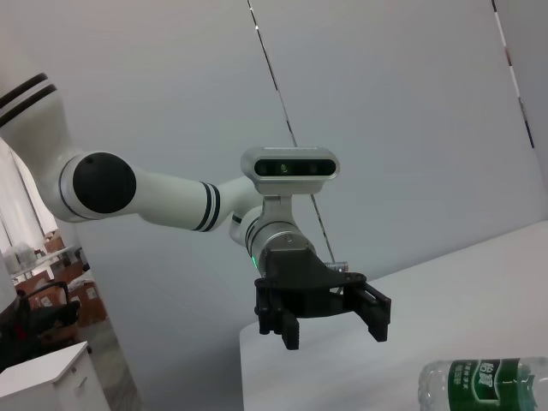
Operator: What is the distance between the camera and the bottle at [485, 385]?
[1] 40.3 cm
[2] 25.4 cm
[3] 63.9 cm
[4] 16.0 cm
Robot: 1
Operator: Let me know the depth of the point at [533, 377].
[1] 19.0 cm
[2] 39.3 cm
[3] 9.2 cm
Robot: 2
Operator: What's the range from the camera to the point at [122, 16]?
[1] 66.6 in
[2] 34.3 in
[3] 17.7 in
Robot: 2
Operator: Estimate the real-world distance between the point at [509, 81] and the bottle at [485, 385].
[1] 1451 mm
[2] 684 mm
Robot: 2
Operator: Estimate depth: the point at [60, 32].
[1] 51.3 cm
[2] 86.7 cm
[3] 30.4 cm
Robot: 2
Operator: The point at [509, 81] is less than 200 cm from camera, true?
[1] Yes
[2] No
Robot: 1
